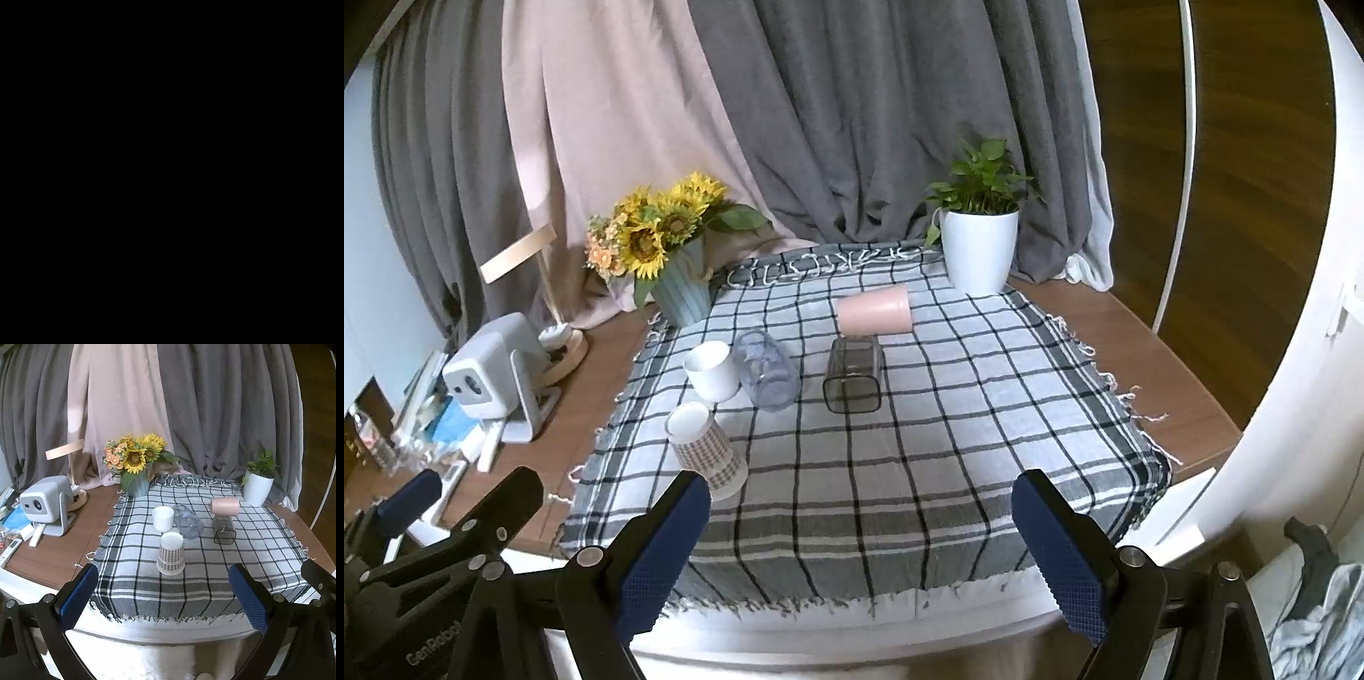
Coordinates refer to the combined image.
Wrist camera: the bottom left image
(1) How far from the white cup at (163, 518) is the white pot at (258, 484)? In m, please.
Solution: about 0.457 m
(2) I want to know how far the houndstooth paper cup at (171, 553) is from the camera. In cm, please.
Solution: about 34.4 cm
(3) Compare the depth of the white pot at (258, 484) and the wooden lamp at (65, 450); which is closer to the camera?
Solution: the wooden lamp
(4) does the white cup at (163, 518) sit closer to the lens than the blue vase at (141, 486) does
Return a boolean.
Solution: true
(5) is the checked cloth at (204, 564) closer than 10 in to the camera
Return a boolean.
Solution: false
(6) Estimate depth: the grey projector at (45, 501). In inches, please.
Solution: about 14.9 in
